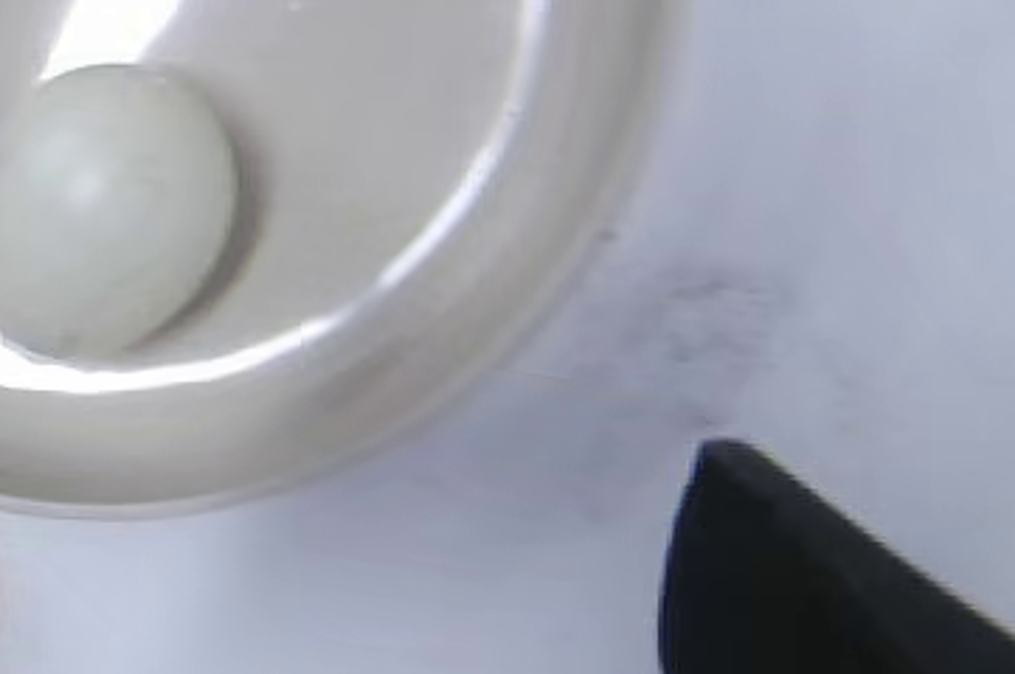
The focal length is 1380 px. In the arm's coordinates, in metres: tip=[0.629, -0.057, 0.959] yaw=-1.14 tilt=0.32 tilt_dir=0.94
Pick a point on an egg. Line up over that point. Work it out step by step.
Egg: at (111, 209)
Where the gripper would land: (400, 291)
Gap right in the picture ≈ -0.052 m
Gap up in the picture ≈ 0.018 m
Picture right, in the arm's axes = (cos(yaw), sin(yaw)) = (cos(-1.14), sin(-1.14)) = (0.418, -0.909)
Picture up, in the arm's axes = (-sin(yaw), cos(yaw)) = (0.909, 0.418)
Move = gap right × picture right + gap up × picture up = -0.052 × (0.418, -0.909) + 0.018 × (0.909, 0.418) = (-0.005, 0.055) m
Target = tip + move = (0.629, -0.057) + (-0.005, 0.055) = (0.624, -0.002) m
Distance to move = √((-0.005)² + 0.055²) = 0.055 m
Lined up before moving (within 0.02 m)? 0.055 ≥ 0.02, so no
